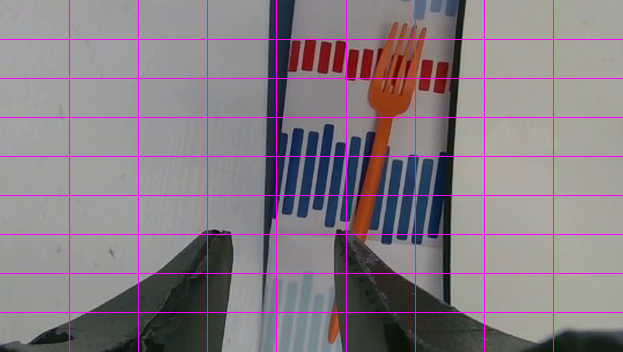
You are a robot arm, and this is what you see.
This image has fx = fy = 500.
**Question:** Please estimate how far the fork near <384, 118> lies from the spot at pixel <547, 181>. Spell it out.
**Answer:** nine centimetres

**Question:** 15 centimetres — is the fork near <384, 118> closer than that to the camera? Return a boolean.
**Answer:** false

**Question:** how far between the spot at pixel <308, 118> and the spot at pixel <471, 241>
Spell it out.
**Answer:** eleven centimetres

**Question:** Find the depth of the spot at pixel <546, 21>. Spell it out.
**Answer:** twenty-six centimetres

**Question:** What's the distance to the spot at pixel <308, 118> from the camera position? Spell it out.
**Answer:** twenty-eight centimetres

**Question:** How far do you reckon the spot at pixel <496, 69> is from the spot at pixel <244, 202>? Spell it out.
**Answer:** fifteen centimetres

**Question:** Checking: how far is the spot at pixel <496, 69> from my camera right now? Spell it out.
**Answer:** twenty-seven centimetres

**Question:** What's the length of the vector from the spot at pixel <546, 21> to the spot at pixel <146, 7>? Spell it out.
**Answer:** twenty-two centimetres

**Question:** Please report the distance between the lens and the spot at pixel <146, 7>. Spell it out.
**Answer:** twenty-nine centimetres

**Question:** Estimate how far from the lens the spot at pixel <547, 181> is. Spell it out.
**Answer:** twenty-seven centimetres

